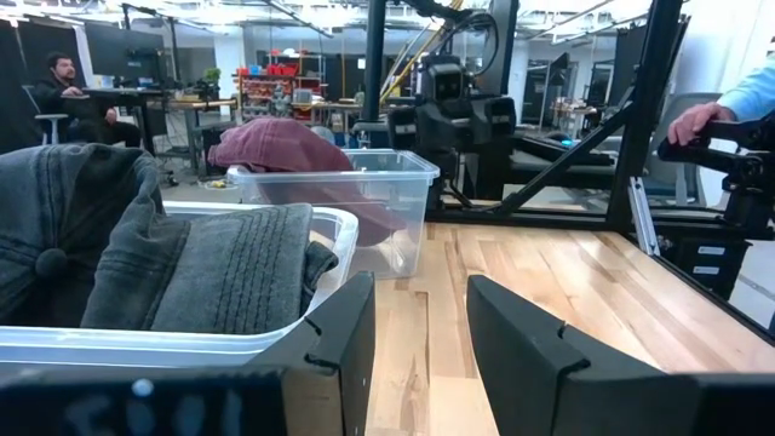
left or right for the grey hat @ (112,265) left
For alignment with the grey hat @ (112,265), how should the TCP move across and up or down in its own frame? 15.8 cm left, 3.7 cm down
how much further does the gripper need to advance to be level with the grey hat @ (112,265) 8.8 cm
